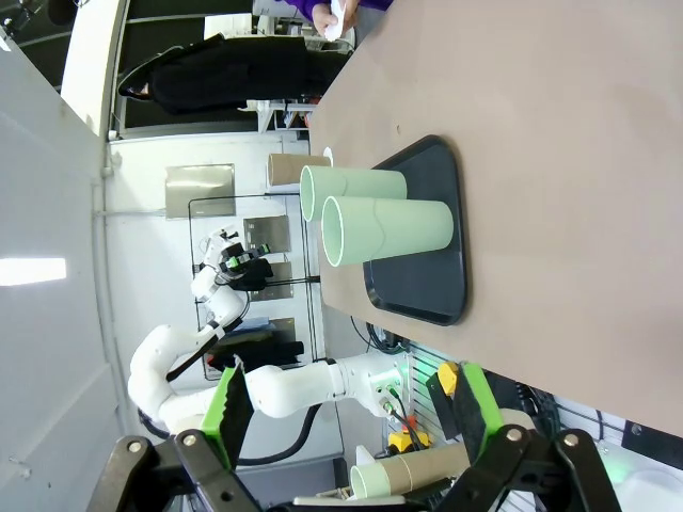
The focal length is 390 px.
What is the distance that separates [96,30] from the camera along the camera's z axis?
3.169 meters

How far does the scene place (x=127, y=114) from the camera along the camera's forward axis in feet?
12.506

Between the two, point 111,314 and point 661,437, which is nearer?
point 661,437

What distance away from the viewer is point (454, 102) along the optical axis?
0.458 m

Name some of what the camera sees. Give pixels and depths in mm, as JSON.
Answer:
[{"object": "mint cups", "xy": [388, 229], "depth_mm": 458}]

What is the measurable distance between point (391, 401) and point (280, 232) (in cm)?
350.3

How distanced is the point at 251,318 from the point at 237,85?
2.699 meters

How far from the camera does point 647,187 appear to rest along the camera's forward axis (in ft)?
0.755

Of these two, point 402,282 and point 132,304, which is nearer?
point 402,282

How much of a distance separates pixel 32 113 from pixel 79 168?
1079mm

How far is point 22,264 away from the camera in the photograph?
2.024 meters

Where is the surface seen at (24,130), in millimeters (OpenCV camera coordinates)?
(-2233, -936, 1880)

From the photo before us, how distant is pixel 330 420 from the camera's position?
4404 mm

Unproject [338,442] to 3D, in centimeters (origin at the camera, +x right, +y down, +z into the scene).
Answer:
(-10.8, 214.8, 441.1)

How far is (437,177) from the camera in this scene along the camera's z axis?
51.4 cm

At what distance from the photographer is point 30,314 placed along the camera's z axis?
6.914ft

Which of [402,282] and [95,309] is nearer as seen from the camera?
[402,282]

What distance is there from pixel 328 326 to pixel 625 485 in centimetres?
403.6
